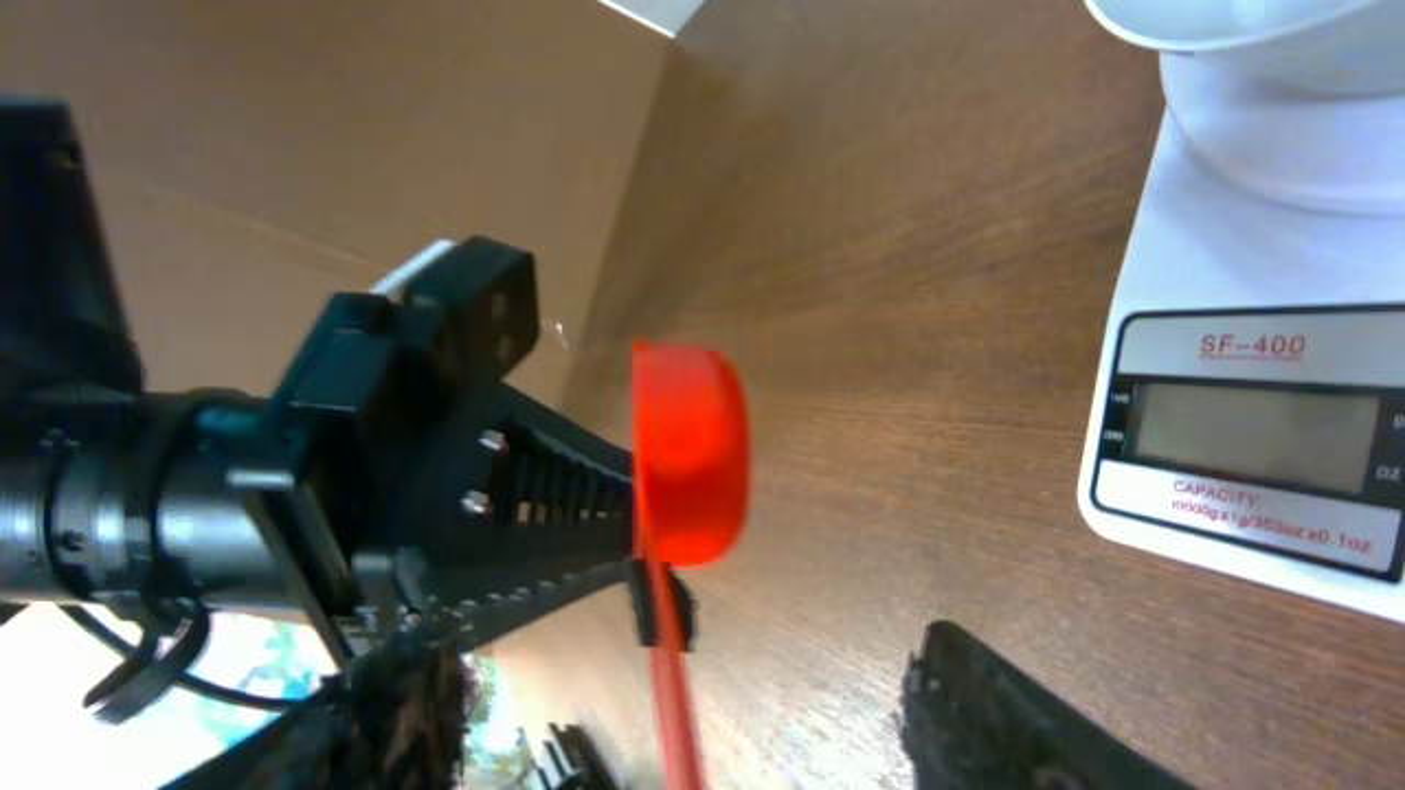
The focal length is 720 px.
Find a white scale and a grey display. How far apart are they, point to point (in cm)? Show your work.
White scale: pixel (1241, 479), depth: about 16.5 cm
Grey display: pixel (1289, 437), depth: about 15.8 cm
Offset across the image: about 1.1 cm
Depth offset = 16.5 - 15.8 = 0.7 cm
Total distance = sqrt(offset across the image^2 + depth offset^2) = sqrt(1.1^2 + 0.7^2) = 1.3 cm
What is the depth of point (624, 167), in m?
0.897
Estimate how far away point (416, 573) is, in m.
0.159
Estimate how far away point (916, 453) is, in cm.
29.1
